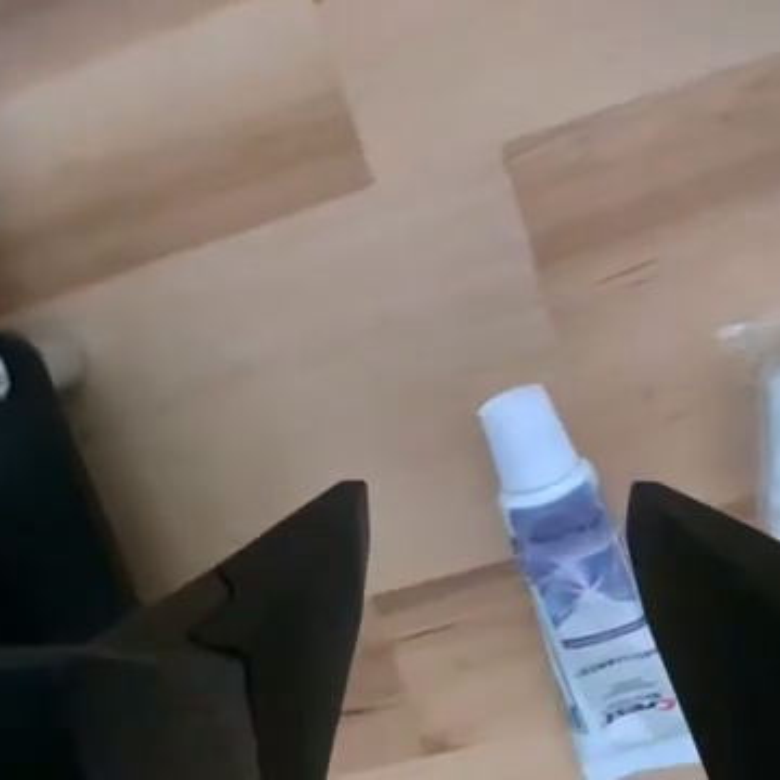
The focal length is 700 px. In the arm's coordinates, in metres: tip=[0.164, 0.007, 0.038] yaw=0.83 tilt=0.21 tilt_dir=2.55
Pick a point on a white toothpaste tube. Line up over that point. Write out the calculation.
White toothpaste tube: pixel (575, 575)
Going straight down, the gripper lands at: (492, 454)
Offset right in the image: about 0.018 m
Offset up in the image: about -0.027 m
Image right, in the arm's axes = (cos(yaw), sin(yaw)) = (cos(0.83), sin(0.83)) = (0.675, 0.738)
Image up, in the arm's axes = (-sin(yaw), cos(yaw)) = (-0.738, 0.675)
Move = offset right * image right + offset up * image up = 0.018 * (0.675, 0.738) + (-0.027) * (-0.738, 0.675) = (0.032, -0.005) m
Target = tip + move = (0.164, 0.007) + (0.032, -0.005) = (0.196, 0.002) m
Length of the move = sqrt(0.032^2 + (-0.005)^2) = 0.032 m
Lined up to begin with (within 0.02 m)? 0.032 >= 0.02, so no
